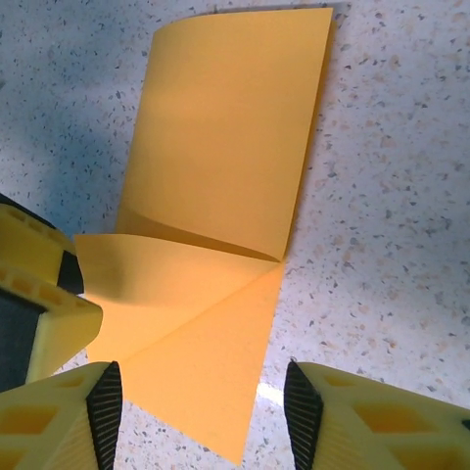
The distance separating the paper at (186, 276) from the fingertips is 9.1 cm.
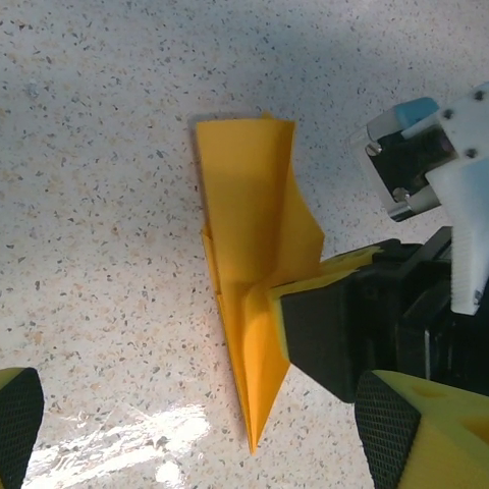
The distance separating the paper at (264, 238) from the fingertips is 17.2 cm.
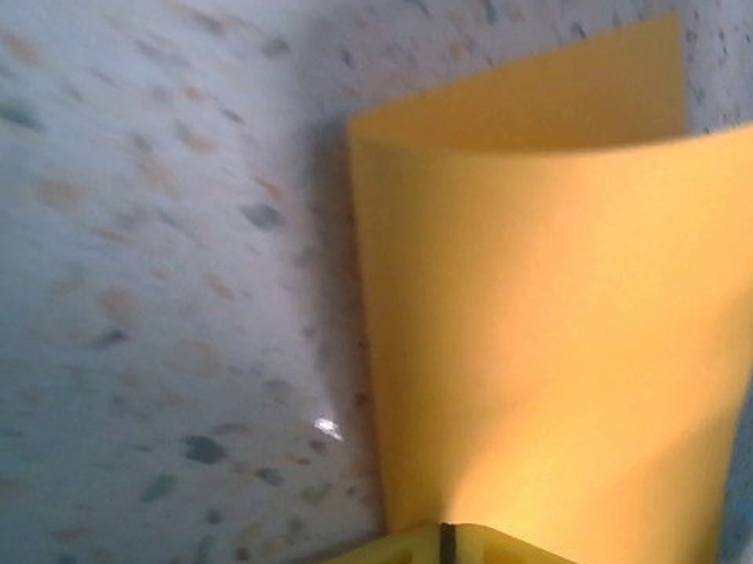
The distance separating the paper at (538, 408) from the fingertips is 2.8 cm.
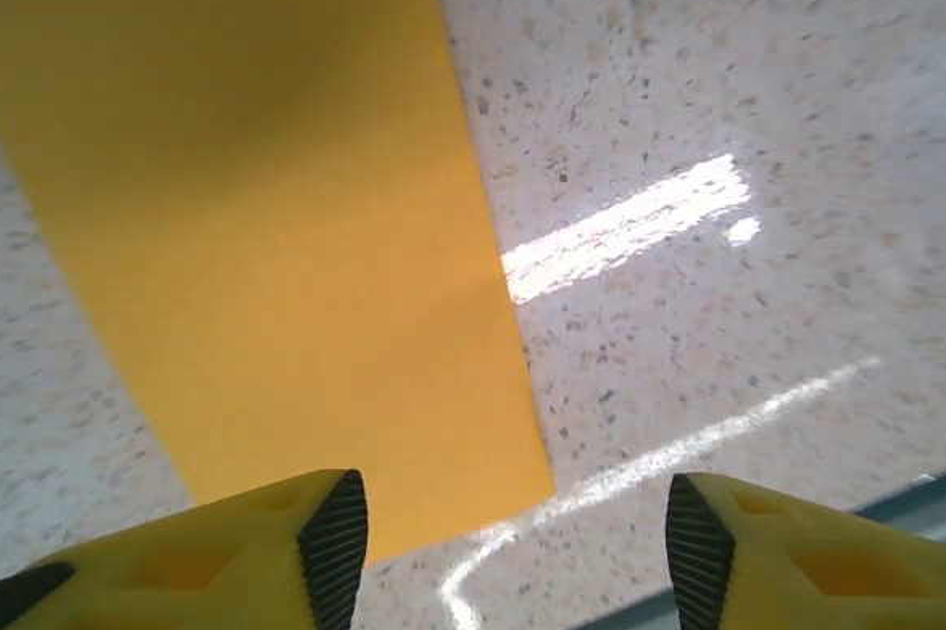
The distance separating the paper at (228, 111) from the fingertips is 10.7 cm.
